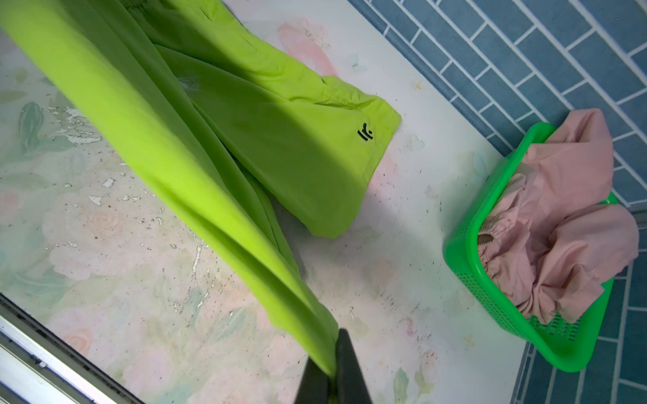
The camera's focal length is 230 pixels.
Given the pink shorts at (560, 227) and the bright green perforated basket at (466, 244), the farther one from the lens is the pink shorts.
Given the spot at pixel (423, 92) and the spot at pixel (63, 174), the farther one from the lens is the spot at pixel (423, 92).
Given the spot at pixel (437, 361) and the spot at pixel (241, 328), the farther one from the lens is the spot at pixel (437, 361).
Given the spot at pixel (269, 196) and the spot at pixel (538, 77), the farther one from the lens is the spot at pixel (538, 77).
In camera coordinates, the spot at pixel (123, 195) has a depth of 299 mm.
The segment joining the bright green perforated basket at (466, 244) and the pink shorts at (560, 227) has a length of 235 mm.
